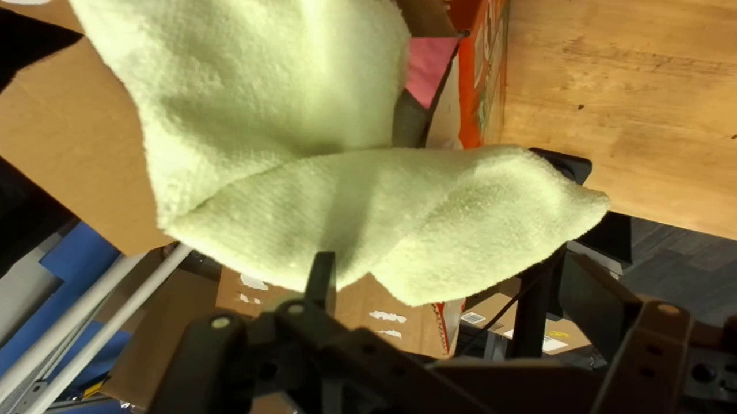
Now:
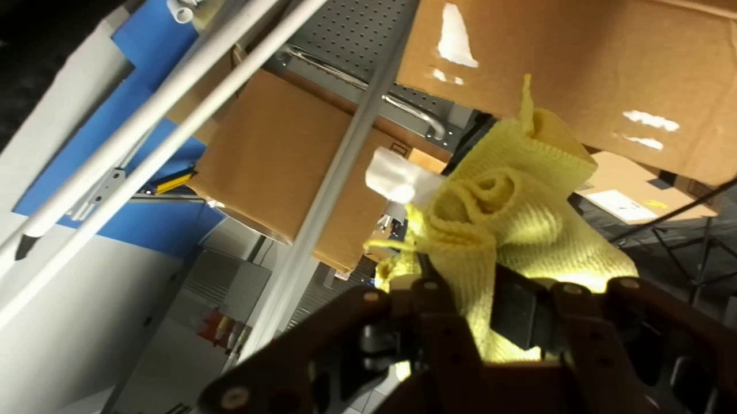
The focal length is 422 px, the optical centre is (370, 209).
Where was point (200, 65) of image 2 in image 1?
[110, 280]
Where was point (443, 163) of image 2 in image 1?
hidden
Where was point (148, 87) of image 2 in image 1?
[76, 294]
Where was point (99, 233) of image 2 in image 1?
out of view
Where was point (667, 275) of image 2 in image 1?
hidden
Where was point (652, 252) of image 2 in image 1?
hidden
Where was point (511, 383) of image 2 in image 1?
on the gripper
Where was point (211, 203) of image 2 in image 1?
[123, 406]
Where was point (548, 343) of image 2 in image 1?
on the gripper
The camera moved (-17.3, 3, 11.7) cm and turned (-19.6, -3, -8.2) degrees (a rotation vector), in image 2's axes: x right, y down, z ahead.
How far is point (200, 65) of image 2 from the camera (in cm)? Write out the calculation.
In image 1: (110, 280)
Lens distortion: small
With the camera's turn undone = (110, 280) rotated by (19.6, 3, 8.2) degrees = (139, 99)
Parallax in x = 139 - 200 = -61 px
Pixels from centre = 139 - 370 = -231 px
Depth = (focal length × move right - pixels from centre × move ahead) / parallax = (422 × (-17.3) - (-231) × 11.7) / (-61) = (-7300.6 - (-2702.7)) / (-61) = -4597.9 / (-61) = 75.4 cm
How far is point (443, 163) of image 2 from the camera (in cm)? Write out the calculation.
In image 1: hidden, so can't triangulate
Depth by eye ≈ 100.0 cm
